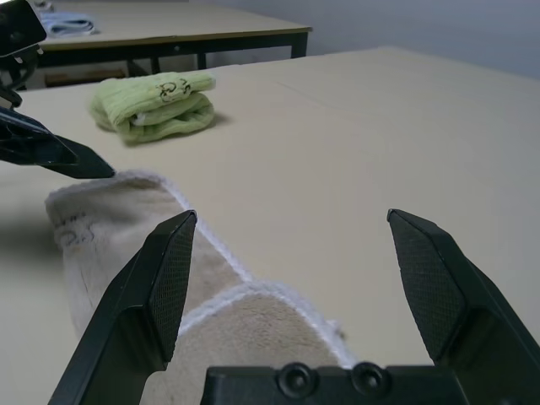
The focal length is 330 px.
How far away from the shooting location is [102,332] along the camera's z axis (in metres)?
0.07

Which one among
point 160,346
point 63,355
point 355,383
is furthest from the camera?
point 63,355

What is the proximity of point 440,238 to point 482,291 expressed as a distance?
22 millimetres

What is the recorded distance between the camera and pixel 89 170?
265 millimetres

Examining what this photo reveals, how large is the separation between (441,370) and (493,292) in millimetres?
29

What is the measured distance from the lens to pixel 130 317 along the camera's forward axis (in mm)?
75

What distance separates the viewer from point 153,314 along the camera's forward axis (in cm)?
7.8

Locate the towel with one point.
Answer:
[127, 241]

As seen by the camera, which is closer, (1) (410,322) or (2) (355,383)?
(2) (355,383)

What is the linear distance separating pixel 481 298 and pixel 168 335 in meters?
0.08

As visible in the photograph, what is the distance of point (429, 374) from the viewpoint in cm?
6.1

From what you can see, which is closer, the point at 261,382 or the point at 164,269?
the point at 261,382

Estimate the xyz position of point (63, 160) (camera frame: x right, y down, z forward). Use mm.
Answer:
(-151, -31, 246)

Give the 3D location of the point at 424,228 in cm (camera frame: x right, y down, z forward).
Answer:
(5.0, 0.8, 10.4)

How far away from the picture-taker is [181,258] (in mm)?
106

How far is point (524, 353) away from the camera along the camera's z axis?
0.217ft

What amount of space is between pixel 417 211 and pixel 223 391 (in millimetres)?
308

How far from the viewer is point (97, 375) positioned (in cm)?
6.2
